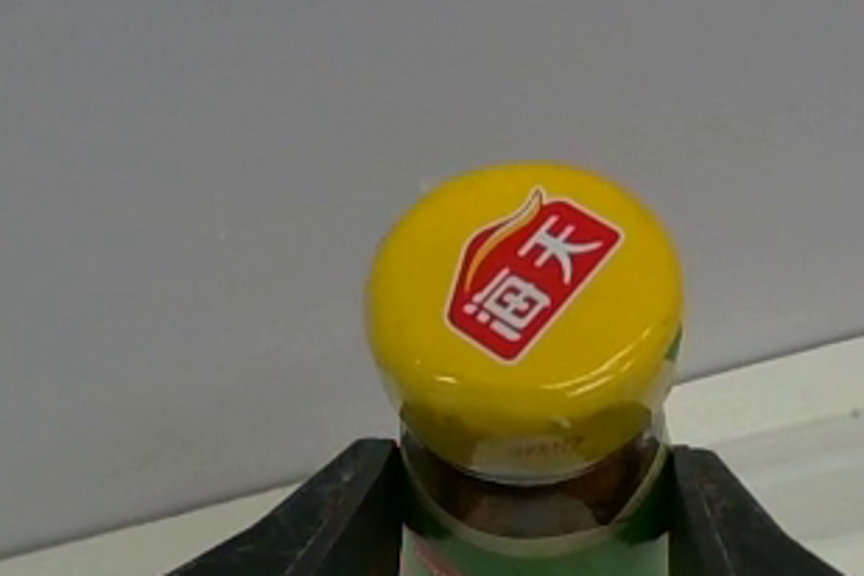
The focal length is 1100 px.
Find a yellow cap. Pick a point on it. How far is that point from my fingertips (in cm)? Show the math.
Where the fingertips would meet: at (535, 472), depth ≈ 14.9 cm
Yellow cap: at (524, 294), depth ≈ 11.5 cm
Ahead = object depth - fingertip depth = 11.5 - 14.9 = -3.4 cm
Right of the fingertips ≈ 0.0 cm
Down from the fingertips ≈ -2.2 cm
Distance = sqrt(ahead^2 + right^2 + down^2) = sqrt((-3.4)^2 + 0.0^2 + (-2.2)^2) = 4.0 cm
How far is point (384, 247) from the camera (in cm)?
12.3
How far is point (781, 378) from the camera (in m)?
0.385
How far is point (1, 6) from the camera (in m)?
0.194
